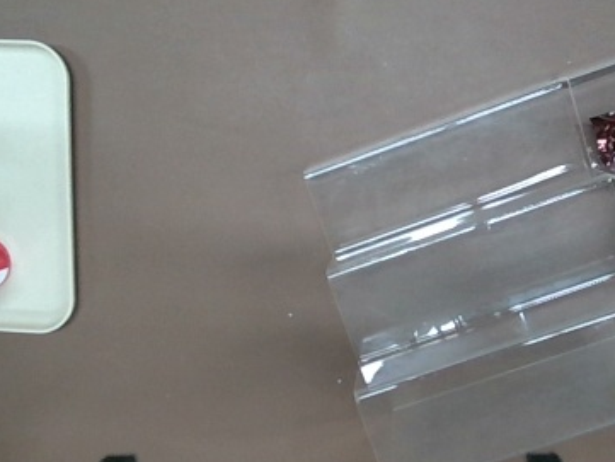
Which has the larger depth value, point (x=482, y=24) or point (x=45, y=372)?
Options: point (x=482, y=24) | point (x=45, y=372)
point (x=45, y=372)
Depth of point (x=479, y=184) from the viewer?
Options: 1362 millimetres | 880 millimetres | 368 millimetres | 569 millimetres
569 millimetres
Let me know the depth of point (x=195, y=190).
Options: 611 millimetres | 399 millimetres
611 millimetres
